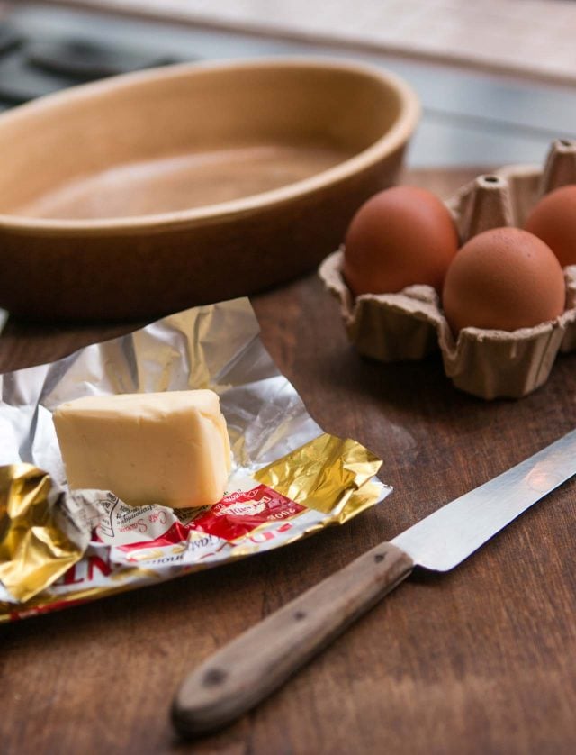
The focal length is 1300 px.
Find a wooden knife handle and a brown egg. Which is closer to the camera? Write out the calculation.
Wooden knife handle: pixel (283, 641), depth ~ 40.0 cm
Brown egg: pixel (503, 282), depth ~ 49.3 cm
Comparison: 40.0 < 49.3
Closer: wooden knife handle
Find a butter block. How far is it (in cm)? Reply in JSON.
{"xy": [147, 446], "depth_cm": 45.7}
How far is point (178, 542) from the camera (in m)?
0.45
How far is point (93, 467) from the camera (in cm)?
46.6
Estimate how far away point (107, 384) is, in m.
0.52
